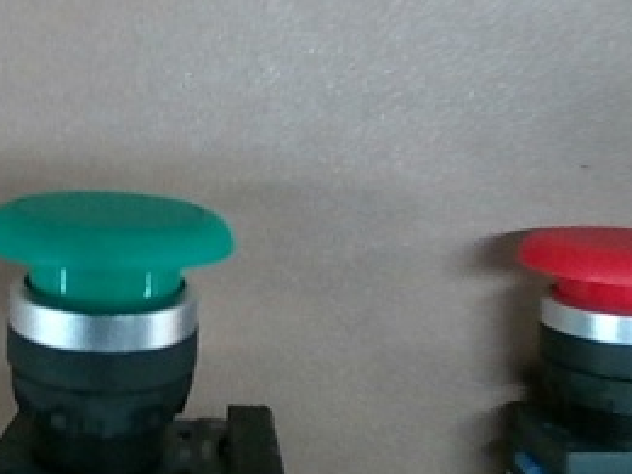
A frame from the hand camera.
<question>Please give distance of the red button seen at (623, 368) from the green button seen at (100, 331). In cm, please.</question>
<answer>10.4</answer>
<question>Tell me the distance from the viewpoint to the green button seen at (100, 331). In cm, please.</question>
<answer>13.2</answer>
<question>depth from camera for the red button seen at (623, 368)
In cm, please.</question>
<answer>19.0</answer>
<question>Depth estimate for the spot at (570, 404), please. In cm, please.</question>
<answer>19.6</answer>
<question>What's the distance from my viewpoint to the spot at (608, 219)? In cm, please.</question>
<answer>21.5</answer>
